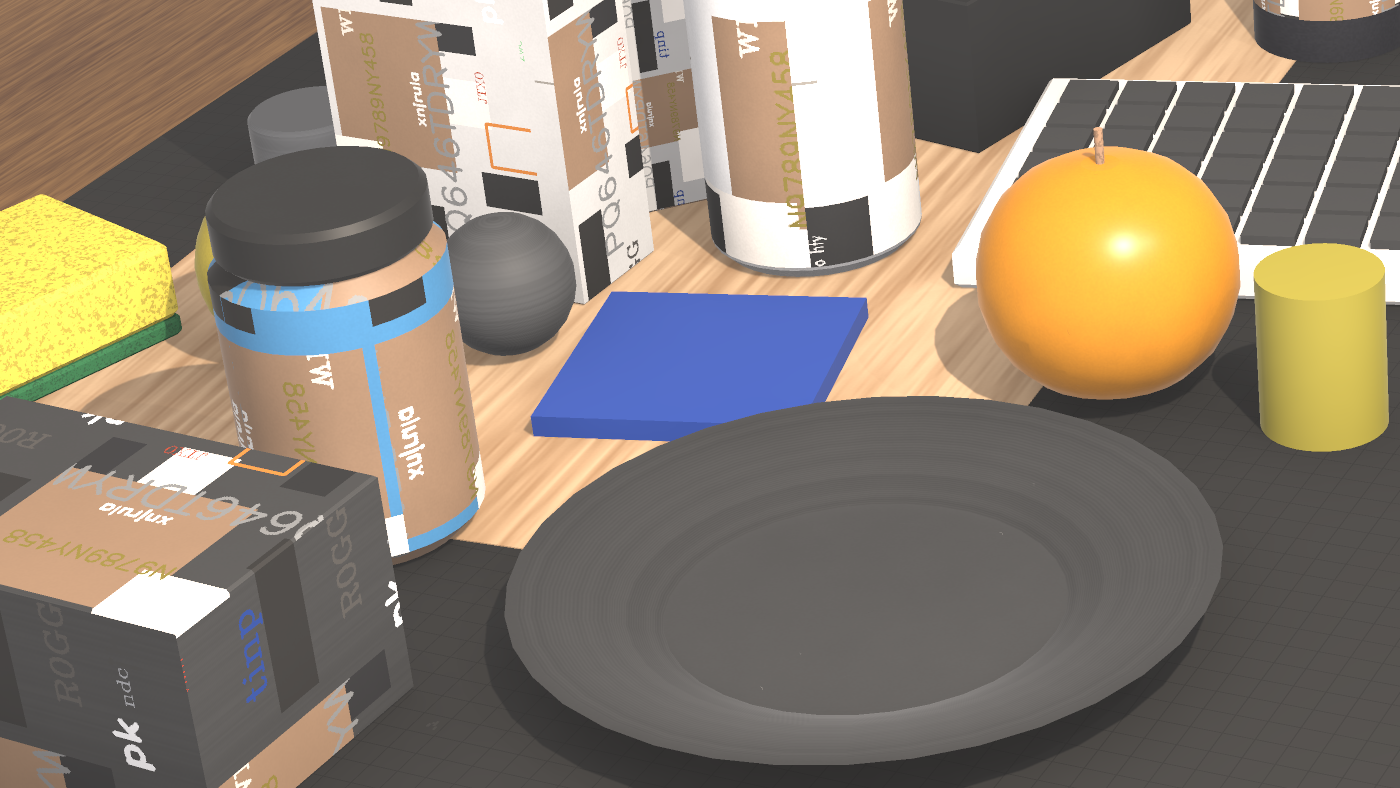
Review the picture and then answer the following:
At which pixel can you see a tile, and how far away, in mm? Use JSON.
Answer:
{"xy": [697, 363], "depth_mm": 1071}

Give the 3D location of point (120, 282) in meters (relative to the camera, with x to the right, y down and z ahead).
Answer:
(-0.176, -0.034, 1.120)

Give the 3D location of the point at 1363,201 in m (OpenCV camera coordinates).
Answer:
(0.197, -0.057, 1.093)

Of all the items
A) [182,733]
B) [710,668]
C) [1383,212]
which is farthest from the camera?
[1383,212]

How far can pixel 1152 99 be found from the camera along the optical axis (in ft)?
3.862

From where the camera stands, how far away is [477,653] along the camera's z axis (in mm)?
953

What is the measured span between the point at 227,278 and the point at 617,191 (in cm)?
19.3

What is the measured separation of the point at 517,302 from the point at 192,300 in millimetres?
136

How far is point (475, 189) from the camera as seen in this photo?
1.130m

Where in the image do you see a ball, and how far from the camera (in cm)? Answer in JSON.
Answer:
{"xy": [510, 282], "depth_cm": 107.7}

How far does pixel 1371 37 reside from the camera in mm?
1227

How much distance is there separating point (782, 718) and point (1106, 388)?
0.561 feet

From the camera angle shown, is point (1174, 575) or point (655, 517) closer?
point (1174, 575)

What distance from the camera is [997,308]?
1017mm

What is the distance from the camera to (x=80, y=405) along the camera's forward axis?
1.106 m

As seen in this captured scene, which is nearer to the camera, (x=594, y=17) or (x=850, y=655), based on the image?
(x=850, y=655)

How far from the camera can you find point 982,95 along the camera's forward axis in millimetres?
1189

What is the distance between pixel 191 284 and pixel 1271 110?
0.346 meters

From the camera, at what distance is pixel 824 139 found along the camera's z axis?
110.4 centimetres
